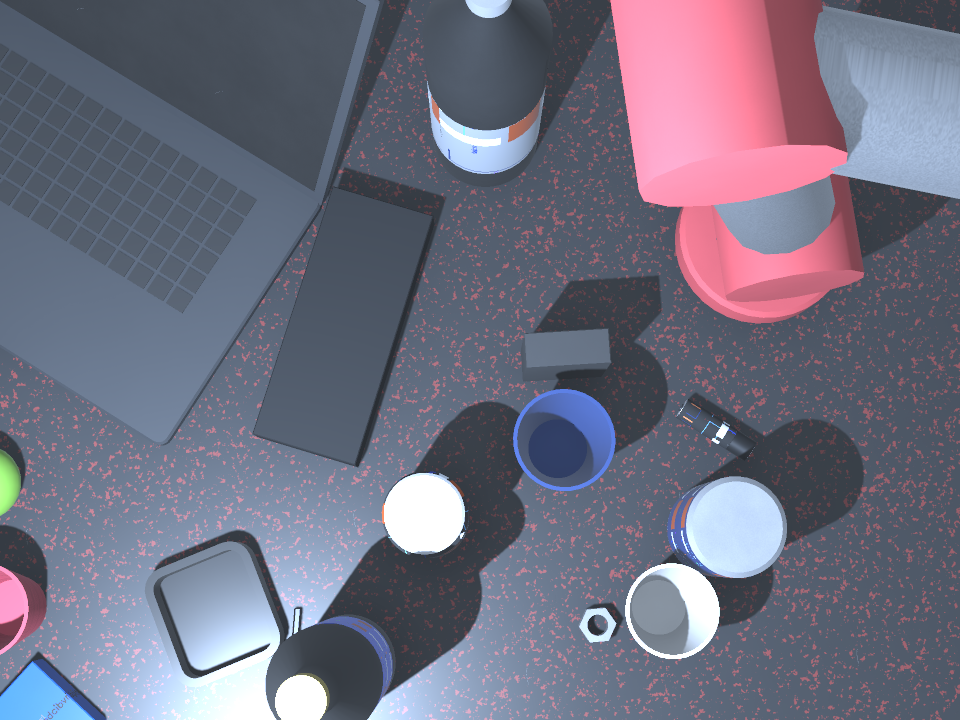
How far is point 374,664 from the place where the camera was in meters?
0.92

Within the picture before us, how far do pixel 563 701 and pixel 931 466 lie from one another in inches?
13.93

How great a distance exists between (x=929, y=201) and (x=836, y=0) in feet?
0.62

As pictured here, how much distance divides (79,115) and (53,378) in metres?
0.22

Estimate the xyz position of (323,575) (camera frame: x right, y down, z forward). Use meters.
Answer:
(-0.126, 0.173, 1.116)

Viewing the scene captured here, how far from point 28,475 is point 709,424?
21.73 inches

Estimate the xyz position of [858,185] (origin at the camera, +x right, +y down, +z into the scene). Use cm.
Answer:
(31.7, -14.6, 116.3)

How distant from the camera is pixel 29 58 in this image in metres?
1.16

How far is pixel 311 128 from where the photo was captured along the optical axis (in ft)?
3.58

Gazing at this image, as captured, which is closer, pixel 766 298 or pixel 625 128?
pixel 766 298

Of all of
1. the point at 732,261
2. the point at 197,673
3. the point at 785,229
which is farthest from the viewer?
the point at 197,673

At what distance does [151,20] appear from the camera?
1.09m

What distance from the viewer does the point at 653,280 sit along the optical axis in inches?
45.33

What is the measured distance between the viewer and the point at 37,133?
115.4 centimetres

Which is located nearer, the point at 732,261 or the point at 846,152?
the point at 846,152

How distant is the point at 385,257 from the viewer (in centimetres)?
112.1

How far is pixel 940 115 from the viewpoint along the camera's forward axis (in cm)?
67.6
